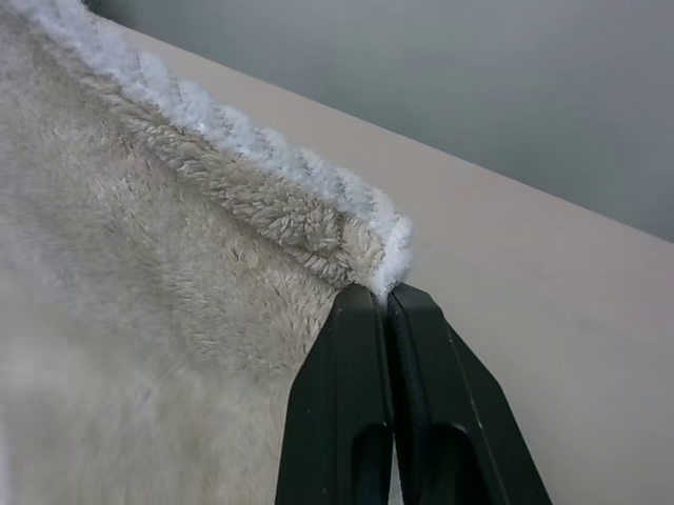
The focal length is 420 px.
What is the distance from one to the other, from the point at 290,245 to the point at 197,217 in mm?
31

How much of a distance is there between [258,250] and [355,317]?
41 mm

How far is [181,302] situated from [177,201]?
3.5cm

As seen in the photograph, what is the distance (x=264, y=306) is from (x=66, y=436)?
11.2 centimetres

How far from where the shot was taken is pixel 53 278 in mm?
152

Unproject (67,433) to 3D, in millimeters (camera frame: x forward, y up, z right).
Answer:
(160, -71, -102)

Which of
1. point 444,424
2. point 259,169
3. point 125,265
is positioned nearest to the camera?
point 444,424

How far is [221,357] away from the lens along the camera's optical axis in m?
0.132

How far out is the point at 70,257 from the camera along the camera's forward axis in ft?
0.472

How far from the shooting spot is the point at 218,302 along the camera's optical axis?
12.4cm

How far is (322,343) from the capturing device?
74mm

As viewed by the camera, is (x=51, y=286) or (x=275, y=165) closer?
(x=275, y=165)

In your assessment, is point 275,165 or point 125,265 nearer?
point 275,165

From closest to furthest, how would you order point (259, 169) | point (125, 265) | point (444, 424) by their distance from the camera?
1. point (444, 424)
2. point (259, 169)
3. point (125, 265)

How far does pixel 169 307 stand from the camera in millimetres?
135

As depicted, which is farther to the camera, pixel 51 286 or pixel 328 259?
pixel 51 286

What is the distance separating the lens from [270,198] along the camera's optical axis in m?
0.098

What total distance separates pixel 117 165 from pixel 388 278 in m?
0.085

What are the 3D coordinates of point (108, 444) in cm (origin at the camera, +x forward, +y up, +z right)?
(15.4, -7.2, -8.3)

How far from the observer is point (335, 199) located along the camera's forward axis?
0.097 m

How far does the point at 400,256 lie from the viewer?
9.2 centimetres

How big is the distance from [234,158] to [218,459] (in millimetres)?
101

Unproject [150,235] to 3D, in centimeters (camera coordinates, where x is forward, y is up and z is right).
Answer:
(12.4, 0.5, -5.4)
